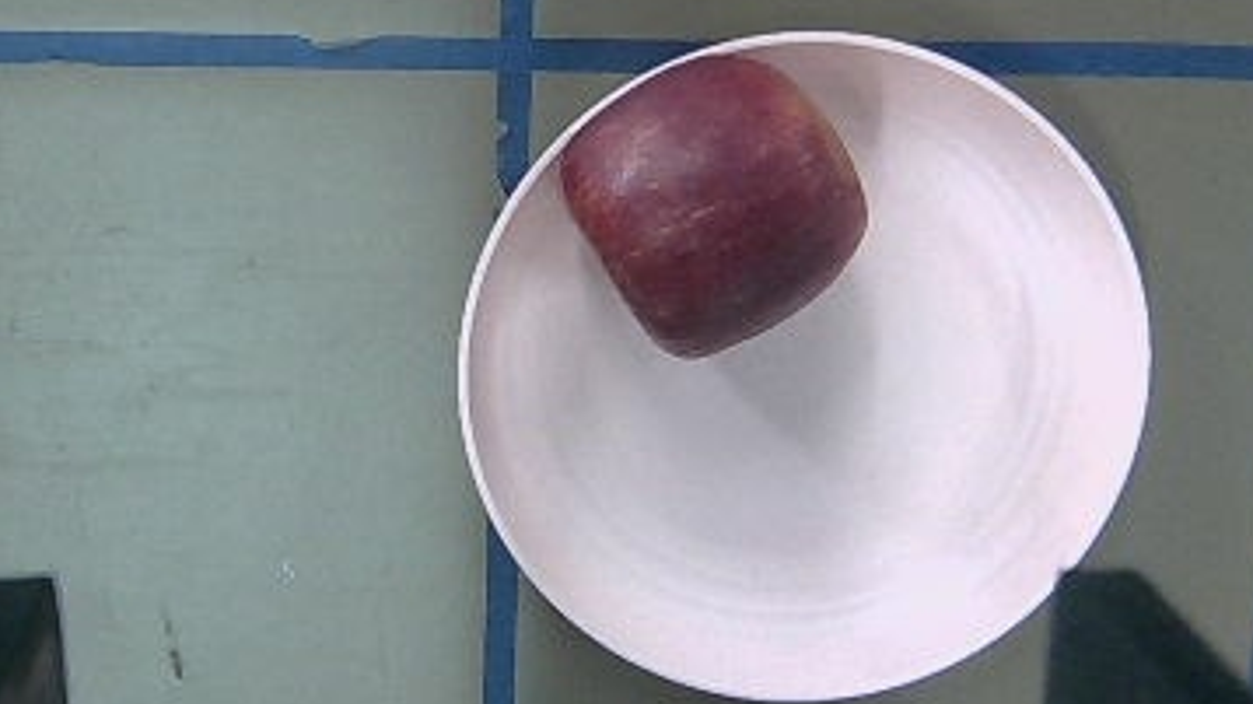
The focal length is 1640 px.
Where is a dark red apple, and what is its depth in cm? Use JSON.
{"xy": [712, 194], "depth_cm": 40.8}
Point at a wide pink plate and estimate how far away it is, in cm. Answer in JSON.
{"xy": [820, 509], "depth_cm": 49.7}
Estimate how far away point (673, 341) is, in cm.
42.6
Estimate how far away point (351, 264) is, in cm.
49.3
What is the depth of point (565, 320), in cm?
48.3
